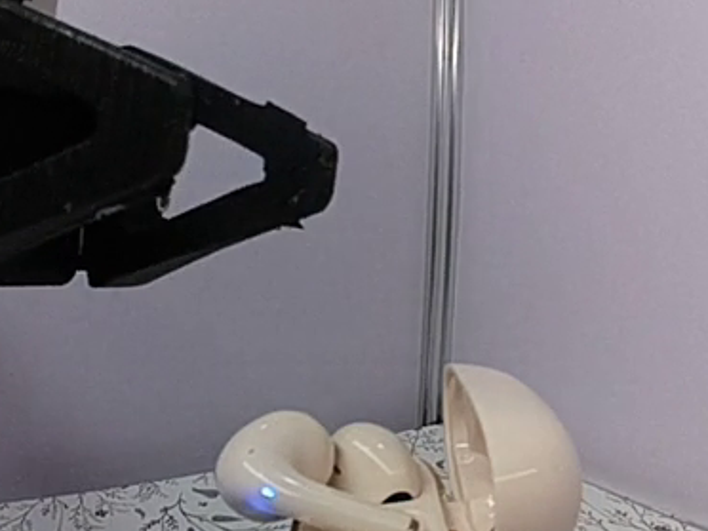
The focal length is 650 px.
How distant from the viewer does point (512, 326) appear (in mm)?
801

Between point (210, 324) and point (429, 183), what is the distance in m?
0.361

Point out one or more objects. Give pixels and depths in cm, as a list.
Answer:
- earbuds [373,461]: 9.2 cm
- charging case [511,472]: 6.7 cm

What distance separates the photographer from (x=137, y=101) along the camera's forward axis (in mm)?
91

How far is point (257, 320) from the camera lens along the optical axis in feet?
2.538

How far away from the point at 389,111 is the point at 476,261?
0.759 feet

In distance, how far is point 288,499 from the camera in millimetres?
82

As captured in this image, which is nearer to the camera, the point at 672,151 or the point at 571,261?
the point at 672,151

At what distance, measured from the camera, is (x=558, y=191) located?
73.4cm

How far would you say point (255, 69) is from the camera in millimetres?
738

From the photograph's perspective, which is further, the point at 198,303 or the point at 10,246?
the point at 198,303

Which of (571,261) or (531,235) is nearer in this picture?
(571,261)

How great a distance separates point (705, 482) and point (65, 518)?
0.632 metres

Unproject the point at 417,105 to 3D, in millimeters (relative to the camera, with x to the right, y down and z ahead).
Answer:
(87, -219, 871)

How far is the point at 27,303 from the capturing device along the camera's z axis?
622 mm

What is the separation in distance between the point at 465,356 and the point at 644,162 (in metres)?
0.370

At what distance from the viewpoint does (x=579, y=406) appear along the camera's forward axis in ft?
2.321

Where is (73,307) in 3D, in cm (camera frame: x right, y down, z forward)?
(-30.0, 4.4, 64.9)
